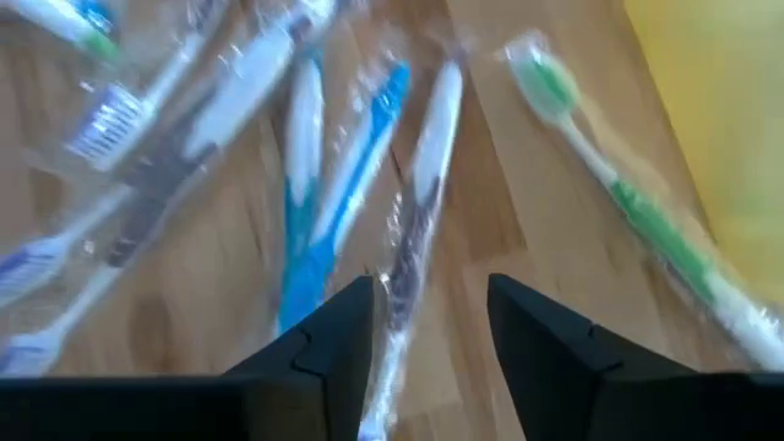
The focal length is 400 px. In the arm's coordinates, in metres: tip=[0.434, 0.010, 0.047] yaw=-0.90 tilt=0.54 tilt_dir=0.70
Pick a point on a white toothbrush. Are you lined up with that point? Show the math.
White toothbrush: pixel (417, 233)
Where the gripper would land: (428, 289)
Error right in the image ~ -0.005 m
Error up in the image ~ 0.022 m
Image right, in the arm's axes = (cos(yaw), sin(yaw)) = (cos(-0.90), sin(-0.90)) = (0.622, -0.783)
Image up, in the arm's axes = (-sin(yaw), cos(yaw)) = (0.783, 0.622)
Move = error right * image right + error up * image up = -0.005 * (0.622, -0.783) + 0.022 * (0.783, 0.622) = (0.014, 0.018) m
New position = tip + move = (0.434, 0.010) + (0.014, 0.018) = (0.448, 0.028) m
Distance to move = sqrt(0.014**2 + 0.018**2) = 0.023 m
Lined up (within 0.02 m)? 0.023 >= 0.02, so no
